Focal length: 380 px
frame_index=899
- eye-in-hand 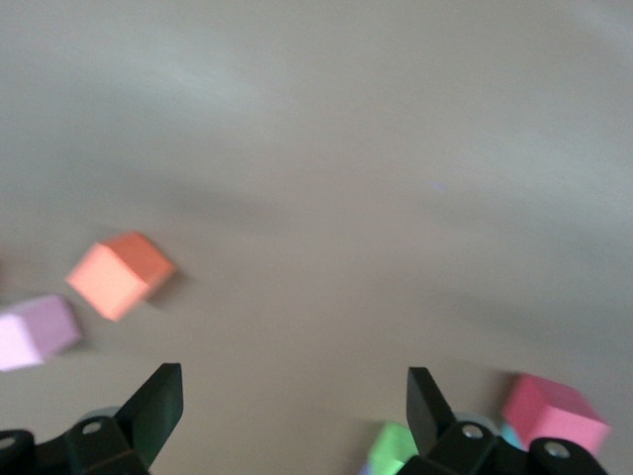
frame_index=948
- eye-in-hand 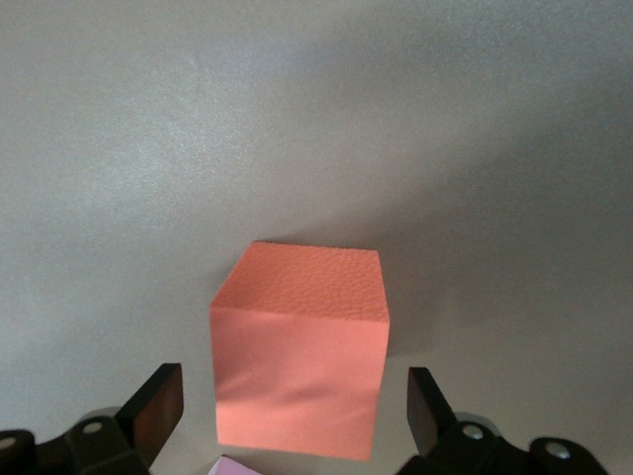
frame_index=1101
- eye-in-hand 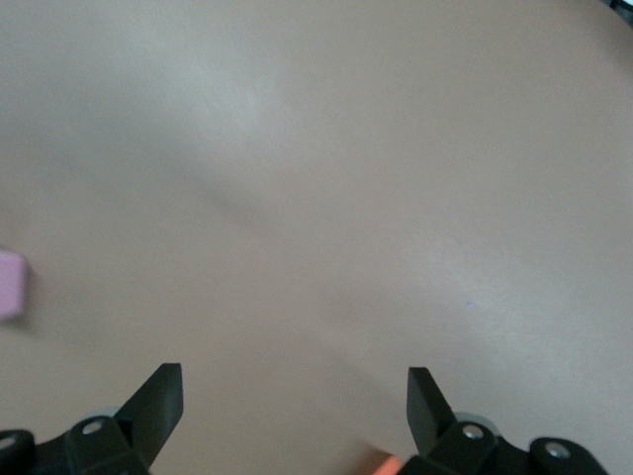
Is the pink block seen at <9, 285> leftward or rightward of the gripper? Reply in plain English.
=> Easy: left.
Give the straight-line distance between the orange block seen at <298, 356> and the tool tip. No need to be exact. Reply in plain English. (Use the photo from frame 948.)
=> Looks like 42 mm.
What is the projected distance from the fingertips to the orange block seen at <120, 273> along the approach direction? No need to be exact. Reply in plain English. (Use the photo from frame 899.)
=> Close to 226 mm.
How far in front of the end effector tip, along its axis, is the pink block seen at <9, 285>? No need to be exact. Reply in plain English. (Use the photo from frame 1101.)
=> About 221 mm along the axis.
